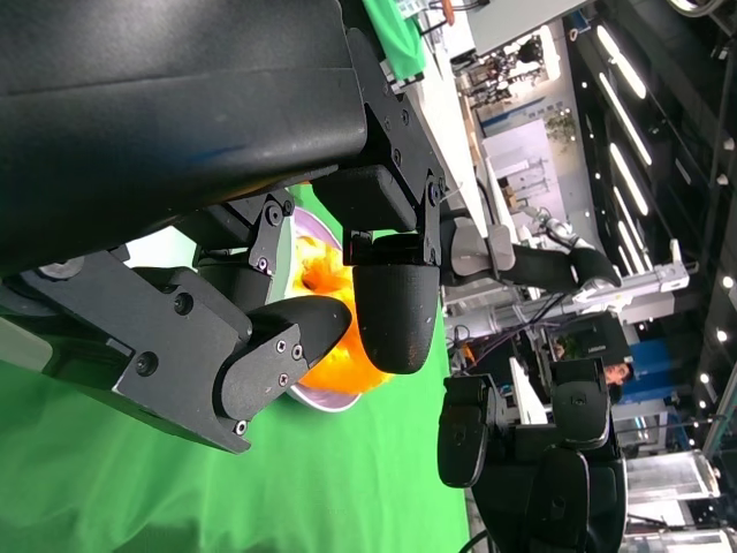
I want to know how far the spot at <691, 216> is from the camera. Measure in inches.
Estimated at 205.0 inches.
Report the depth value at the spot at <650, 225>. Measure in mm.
The camera is 5419 millimeters from the spot at <650, 225>.
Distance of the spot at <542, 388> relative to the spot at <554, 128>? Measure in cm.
Roughly 359.4 centimeters.
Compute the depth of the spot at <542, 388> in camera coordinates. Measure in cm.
324.1 centimeters, roughly.
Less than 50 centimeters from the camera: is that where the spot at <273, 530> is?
Yes
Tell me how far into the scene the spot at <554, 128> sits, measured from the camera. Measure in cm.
The spot at <554, 128> sits about 550.0 centimeters away.
